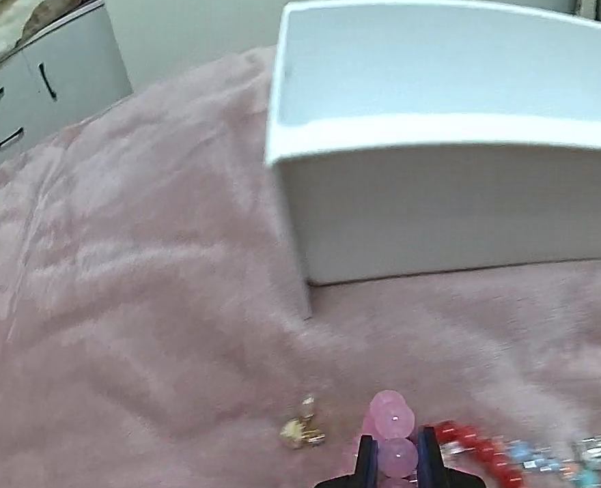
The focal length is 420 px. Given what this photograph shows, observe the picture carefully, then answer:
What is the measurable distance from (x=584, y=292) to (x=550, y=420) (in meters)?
0.075

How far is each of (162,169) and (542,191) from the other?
0.839 feet

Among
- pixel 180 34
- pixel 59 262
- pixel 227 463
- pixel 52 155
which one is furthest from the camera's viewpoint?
pixel 180 34

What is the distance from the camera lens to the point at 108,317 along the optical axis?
23.1 cm

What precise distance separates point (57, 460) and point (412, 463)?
7.62 inches

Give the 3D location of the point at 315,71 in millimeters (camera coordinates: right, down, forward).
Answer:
(6, -123, 280)

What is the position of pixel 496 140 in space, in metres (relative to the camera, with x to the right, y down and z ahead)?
(0.065, -0.039, 0.131)

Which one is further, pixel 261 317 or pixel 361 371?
pixel 261 317

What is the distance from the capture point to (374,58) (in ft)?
0.892

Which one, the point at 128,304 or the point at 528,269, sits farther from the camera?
the point at 128,304

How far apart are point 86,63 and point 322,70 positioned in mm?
1127

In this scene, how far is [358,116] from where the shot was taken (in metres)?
0.308

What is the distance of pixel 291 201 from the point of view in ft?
0.526

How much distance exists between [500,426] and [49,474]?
0.239 metres

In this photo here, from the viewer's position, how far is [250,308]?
0.215m

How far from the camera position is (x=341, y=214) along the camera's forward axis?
0.173 metres

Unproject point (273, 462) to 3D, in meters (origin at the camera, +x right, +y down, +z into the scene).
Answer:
(-0.015, 0.096, 0.170)

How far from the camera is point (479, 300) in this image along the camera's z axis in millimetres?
195

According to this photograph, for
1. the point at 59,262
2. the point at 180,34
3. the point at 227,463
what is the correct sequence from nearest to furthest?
the point at 227,463 < the point at 59,262 < the point at 180,34

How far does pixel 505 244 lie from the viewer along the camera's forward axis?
7.52 inches

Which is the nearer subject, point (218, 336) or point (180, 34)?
point (218, 336)

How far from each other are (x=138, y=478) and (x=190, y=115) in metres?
0.285

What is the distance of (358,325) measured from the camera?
200 millimetres
